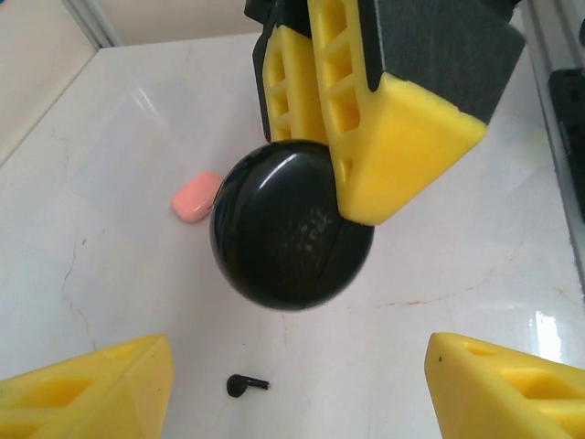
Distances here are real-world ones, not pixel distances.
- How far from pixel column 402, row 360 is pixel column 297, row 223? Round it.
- ~22 centimetres
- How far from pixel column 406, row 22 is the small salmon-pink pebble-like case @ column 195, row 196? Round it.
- ~33 centimetres
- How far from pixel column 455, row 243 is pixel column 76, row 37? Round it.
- ~75 centimetres
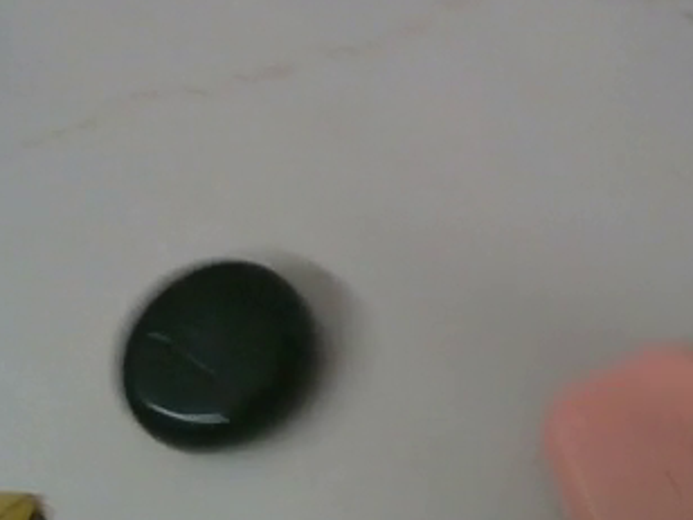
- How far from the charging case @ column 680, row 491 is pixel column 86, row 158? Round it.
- ~20 centimetres
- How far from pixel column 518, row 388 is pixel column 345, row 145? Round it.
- ~9 centimetres
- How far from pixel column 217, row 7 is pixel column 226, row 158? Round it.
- ~6 centimetres
